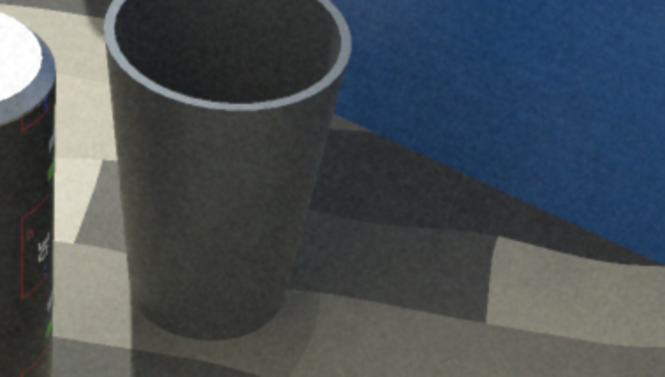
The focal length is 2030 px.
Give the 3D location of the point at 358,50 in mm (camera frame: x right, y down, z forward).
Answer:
(9, -50, 741)

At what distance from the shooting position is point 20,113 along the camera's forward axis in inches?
21.23

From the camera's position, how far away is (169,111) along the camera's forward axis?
0.595m

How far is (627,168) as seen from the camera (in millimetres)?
704

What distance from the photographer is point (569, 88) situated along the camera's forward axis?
0.699 m

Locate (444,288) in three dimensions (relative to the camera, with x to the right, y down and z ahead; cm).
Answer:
(3.9, 3.4, 69.7)

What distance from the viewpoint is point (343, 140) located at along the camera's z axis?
2.471 feet

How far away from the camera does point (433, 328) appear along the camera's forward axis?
68.1cm

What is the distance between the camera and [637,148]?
697mm

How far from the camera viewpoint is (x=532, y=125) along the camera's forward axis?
71.7 cm

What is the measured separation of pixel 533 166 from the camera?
72.6 centimetres
